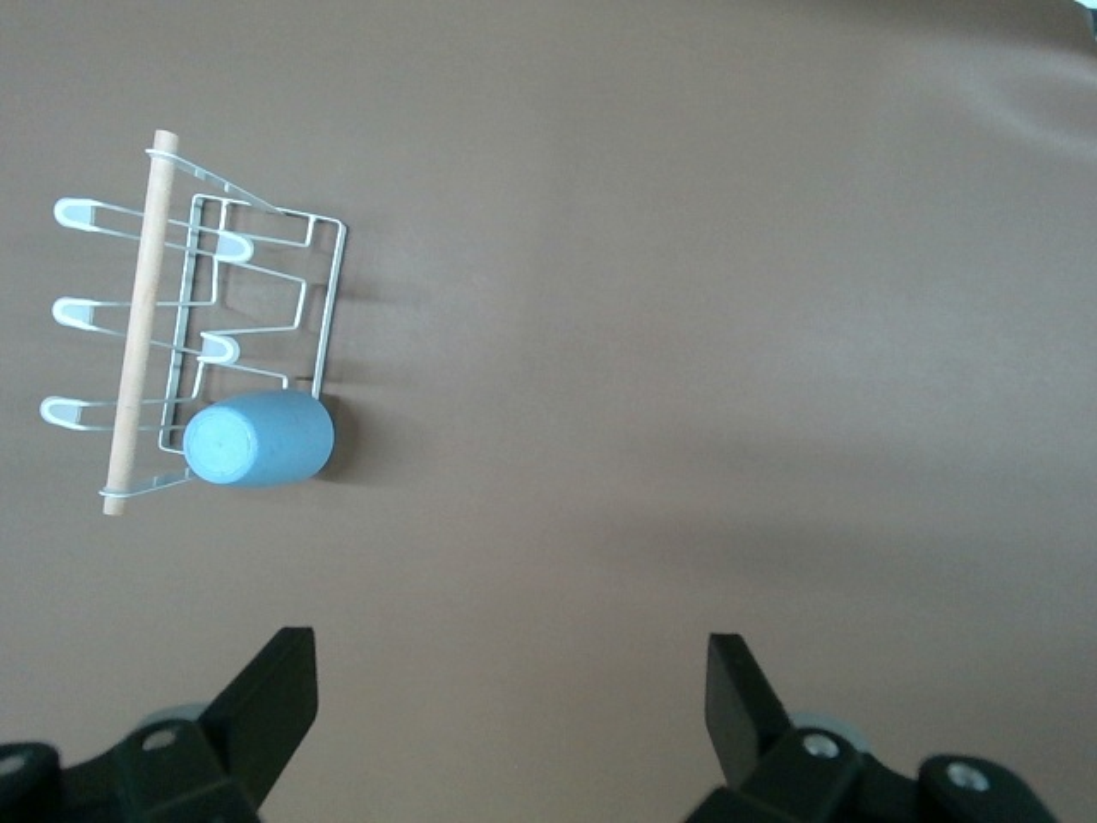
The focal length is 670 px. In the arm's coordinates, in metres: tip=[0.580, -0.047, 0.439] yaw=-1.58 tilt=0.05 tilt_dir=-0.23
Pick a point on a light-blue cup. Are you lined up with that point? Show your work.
Light-blue cup: at (264, 438)
Spot straight below the gripper: (538, 467)
Offset right in the picture: about -0.183 m
Offset up in the picture: about 0.040 m
Picture right, in the arm's axes = (cos(yaw), sin(yaw)) = (cos(-1.58), sin(-1.58)) = (-0.009, -1.000)
Picture up, in the arm's axes = (-sin(yaw), cos(yaw)) = (1.000, -0.009)
Move = offset right * picture right + offset up * picture up = -0.183 * (-0.009, -1.000) + 0.040 * (1.000, -0.009) = (0.042, 0.183) m
Target = tip + move = (0.580, -0.047) + (0.042, 0.183) = (0.622, 0.136) m
Distance to move = sqrt(0.042^2 + 0.183^2) = 0.188 m
Lined up (within 0.02 m)? 0.188 >= 0.02, so no
